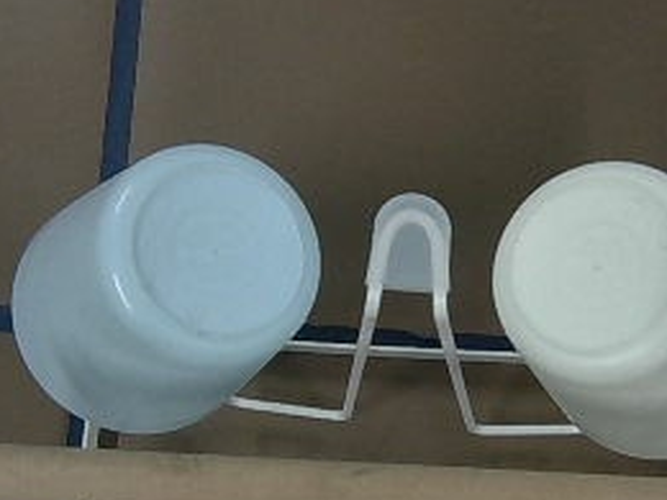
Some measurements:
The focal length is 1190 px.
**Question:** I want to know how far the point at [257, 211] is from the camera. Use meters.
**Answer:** About 0.305 m.

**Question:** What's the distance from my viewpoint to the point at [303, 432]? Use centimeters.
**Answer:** About 43.8 cm.

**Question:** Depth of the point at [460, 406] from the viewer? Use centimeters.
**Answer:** About 43.5 cm.

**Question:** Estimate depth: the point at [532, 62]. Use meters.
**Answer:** About 0.466 m.

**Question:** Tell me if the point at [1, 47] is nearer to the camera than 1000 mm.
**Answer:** Yes.

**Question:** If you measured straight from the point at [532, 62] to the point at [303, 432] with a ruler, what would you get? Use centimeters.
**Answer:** About 16.9 cm.

